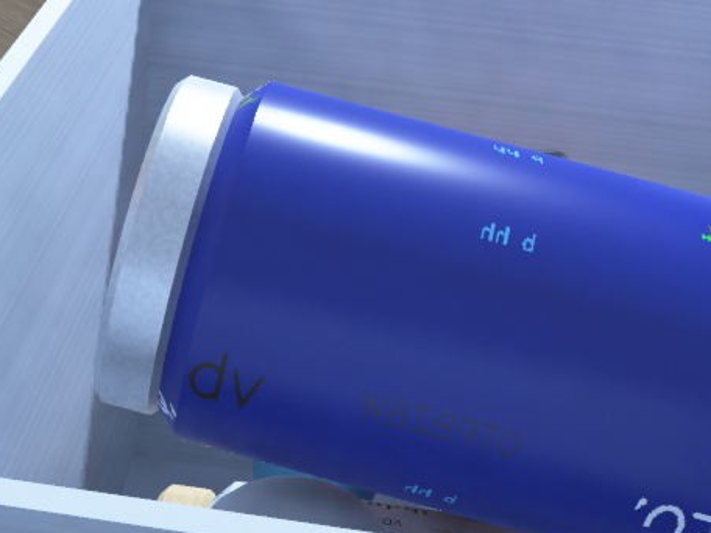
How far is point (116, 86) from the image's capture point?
1.519 ft

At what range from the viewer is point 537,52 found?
49.5 cm

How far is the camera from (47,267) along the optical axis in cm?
40.6

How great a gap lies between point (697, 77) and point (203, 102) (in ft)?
0.682

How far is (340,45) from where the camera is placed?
0.500 m

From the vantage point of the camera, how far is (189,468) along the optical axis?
58.5cm

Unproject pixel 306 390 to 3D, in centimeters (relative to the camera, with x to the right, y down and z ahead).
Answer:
(-1.0, 2.6, 32.6)

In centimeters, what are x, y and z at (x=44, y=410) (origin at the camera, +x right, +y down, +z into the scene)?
(-8.4, 3.9, 42.5)

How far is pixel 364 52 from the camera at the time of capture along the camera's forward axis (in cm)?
50.0

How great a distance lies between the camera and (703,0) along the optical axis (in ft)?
1.580

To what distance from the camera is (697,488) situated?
328mm

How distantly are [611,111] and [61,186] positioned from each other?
185 millimetres
